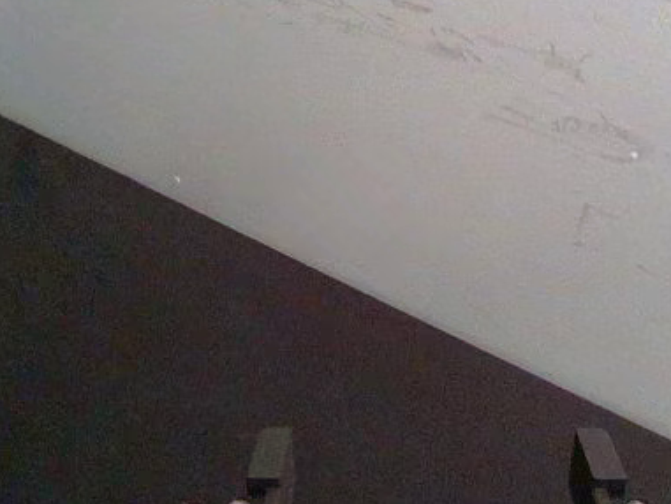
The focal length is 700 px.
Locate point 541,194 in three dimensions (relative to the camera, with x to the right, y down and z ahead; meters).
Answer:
(0.120, -0.033, 0.395)

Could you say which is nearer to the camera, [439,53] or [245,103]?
[439,53]

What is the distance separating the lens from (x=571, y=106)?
0.37m

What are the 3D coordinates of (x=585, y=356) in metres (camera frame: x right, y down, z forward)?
(0.157, 0.066, 0.424)

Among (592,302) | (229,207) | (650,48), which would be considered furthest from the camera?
(229,207)

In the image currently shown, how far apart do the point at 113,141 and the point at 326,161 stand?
157mm

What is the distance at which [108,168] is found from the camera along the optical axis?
485 millimetres

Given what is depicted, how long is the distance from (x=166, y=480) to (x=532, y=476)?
186 millimetres

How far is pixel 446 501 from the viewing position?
338mm

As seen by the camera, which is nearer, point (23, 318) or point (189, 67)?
point (23, 318)

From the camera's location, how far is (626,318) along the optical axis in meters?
0.41

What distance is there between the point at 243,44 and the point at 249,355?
0.618ft

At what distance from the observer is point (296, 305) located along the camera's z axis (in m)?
0.42

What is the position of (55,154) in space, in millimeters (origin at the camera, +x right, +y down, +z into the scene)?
(-187, -66, 482)

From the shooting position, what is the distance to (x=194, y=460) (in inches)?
12.70

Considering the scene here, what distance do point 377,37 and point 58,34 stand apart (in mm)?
222

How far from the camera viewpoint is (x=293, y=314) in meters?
0.41

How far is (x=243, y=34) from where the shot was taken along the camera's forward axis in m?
0.42

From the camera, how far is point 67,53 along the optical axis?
0.48 m

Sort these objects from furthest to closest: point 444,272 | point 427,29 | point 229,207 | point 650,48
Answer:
point 229,207 → point 444,272 → point 427,29 → point 650,48

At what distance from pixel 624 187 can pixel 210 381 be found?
0.25 m

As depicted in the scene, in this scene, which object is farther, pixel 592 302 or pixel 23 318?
pixel 592 302

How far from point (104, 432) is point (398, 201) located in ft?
0.69
